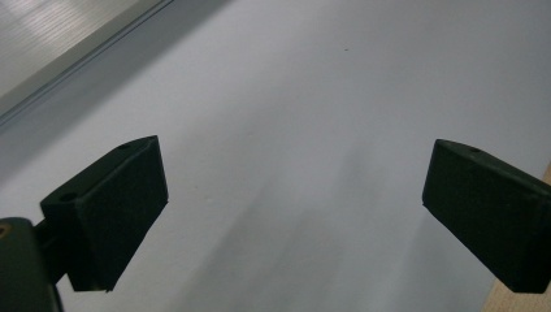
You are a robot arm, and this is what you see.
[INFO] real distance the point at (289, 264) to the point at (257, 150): 0.062 m
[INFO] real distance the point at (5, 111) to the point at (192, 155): 0.127 m
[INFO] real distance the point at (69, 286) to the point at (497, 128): 0.217 m
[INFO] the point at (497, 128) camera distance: 0.152 m
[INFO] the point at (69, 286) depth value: 0.112 m
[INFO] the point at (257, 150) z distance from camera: 0.155 m
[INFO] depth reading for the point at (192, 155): 0.157 m
